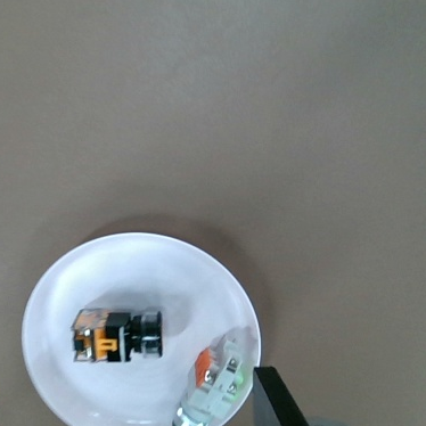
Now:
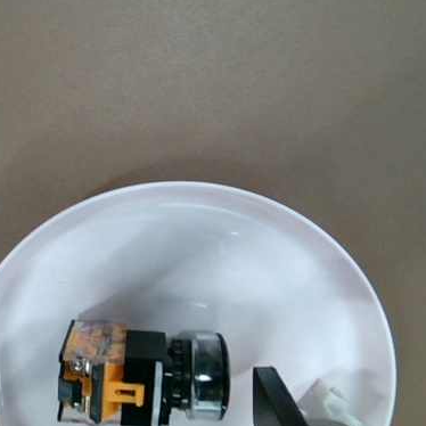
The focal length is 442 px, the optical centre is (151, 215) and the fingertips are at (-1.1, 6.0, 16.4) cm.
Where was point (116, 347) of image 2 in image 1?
[102, 321]
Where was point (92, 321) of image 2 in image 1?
[92, 309]
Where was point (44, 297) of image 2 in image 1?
[65, 298]
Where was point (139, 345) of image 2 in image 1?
[113, 320]
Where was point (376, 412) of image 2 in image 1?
[254, 349]
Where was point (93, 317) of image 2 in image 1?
[93, 306]
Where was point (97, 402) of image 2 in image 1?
[94, 350]
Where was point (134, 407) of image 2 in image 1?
[111, 351]
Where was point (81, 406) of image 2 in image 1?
[86, 352]
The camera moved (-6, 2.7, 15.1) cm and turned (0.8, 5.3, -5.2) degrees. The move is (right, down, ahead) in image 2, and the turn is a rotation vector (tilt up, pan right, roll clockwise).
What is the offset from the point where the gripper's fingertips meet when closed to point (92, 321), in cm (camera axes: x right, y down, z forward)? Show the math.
Match in image 1: (92, 309)
Lens distortion: small
Corrected for the turn = (92, 309) rotated by (-0.8, -5.3, 5.2) degrees = (41, 309)
Disparity in x = 41 - 92 = -51 px
Pixels from centre = 41 - 151 = -110 px
Depth = (focal length × move right - pixels from centre × move ahead) / disparity = (442 × (-6) - (-110) × 15.1) / (-51) = (-2652 - (-1661)) / (-51) = -991 / (-51) = 19.4 cm
Right of the camera = (x - centre x) × depth / focal length = (92 - 151) × 19.4 / 442 = -2.6 cm
Down from the camera = (y - centre y) × depth / focal length = (321 - 215) × 19.4 / 442 = 4.7 cm
From the fingertips = (right, down, depth) - fingertips = (-2.6, 4.7, 19.4) - (-1.1, 6.0, 16.4) = (-1.5, -1.3, 3.0) cm
Between the fingers? no
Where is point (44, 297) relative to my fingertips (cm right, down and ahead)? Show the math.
Match in image 1: (65, 298)
Lens distortion: small
Corrected for the turn = (65, 298) rotated by (-0.8, -5.3, 5.2) degrees = (14, 296)
Disparity in x = 14 - 44 = -30 px
Pixels from centre = 14 - 151 = -137 px
Depth = (focal length × move right - pixels from centre × move ahead) / disparity = (442 × (-6) - (-137) × 15.1) / (-30) = (-2652 - (-2068.7)) / (-30) = -583.3 / (-30) = 19.4 cm
Right of the camera = (x - centre x) × depth / focal length = (44 - 151) × 19.4 / 442 = -4.7 cm
Down from the camera = (y - centre y) × depth / focal length = (297 - 215) × 19.4 / 442 = 3.6 cm
From the fingertips = (right, down, depth) - fingertips = (-4.7, 3.6, 19.4) - (-1.1, 6.0, 16.4) = (-3.6, -2.4, 3.0) cm
Between the fingers? no
